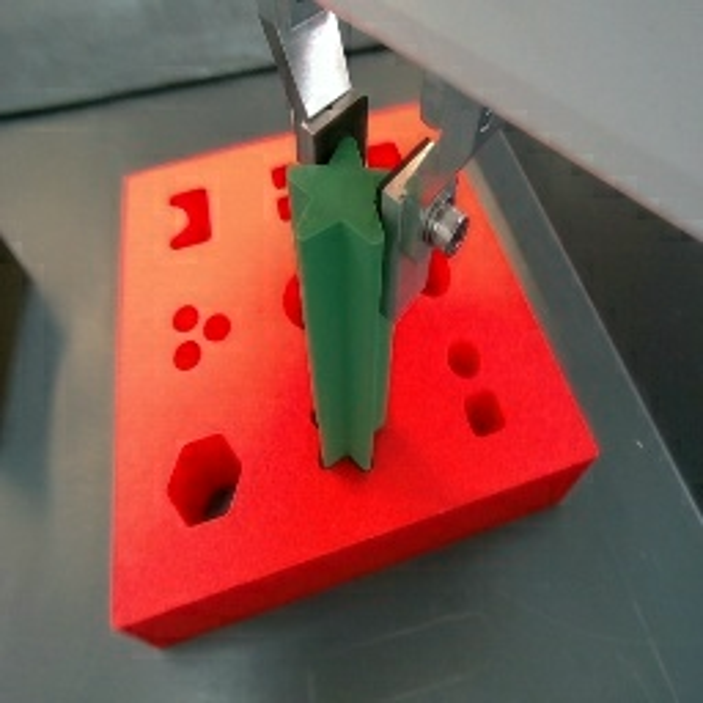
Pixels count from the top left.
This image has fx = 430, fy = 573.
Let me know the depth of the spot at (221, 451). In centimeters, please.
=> approx. 22.7 cm
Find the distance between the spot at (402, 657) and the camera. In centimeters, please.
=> approx. 21.6 cm
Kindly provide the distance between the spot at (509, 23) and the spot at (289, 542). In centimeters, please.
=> approx. 17.2 cm
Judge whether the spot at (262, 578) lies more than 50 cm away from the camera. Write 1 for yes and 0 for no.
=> 0
